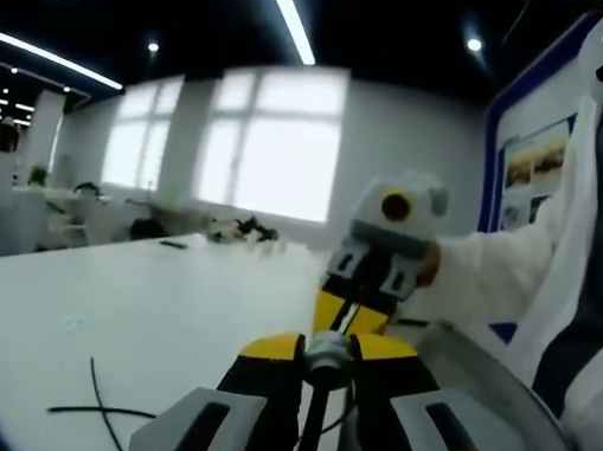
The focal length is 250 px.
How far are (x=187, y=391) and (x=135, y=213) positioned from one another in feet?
5.39

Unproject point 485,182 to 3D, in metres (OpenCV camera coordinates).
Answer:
(1.838, -0.429, 2.011)

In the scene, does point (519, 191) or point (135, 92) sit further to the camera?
point (135, 92)

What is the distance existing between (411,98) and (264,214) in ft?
6.57

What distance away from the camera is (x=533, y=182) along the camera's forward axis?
3.981 feet

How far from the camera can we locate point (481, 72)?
1840mm

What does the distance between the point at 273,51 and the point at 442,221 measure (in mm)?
2755

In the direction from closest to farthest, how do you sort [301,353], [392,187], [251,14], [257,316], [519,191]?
[301,353]
[392,187]
[257,316]
[519,191]
[251,14]

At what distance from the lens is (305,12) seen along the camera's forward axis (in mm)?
1743

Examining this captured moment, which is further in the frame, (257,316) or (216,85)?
(216,85)

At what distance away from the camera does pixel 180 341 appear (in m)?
0.49

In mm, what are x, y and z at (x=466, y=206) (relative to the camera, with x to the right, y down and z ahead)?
(1672, -190, 2161)

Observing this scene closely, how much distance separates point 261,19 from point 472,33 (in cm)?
208.6

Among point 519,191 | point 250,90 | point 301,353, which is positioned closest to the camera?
point 301,353

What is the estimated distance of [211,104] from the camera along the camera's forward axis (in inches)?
106.59

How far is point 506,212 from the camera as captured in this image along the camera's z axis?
5.130 ft

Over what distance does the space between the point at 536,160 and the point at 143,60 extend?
4.91 metres

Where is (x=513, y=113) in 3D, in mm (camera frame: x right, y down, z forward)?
(1841, -1001, 1448)

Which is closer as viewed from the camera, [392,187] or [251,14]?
[392,187]

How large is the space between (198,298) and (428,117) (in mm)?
2576

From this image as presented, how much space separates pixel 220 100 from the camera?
2681mm

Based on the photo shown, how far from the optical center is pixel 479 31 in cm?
126.6

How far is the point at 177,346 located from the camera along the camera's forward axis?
18.30 inches
